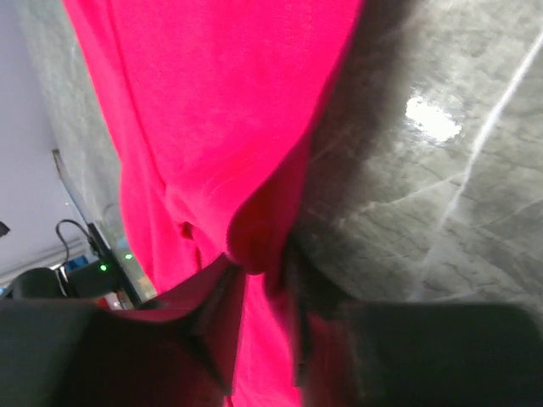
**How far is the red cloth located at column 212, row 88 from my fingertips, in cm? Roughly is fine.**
7

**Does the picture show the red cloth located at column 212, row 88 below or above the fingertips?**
above

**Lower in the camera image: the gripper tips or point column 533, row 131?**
the gripper tips

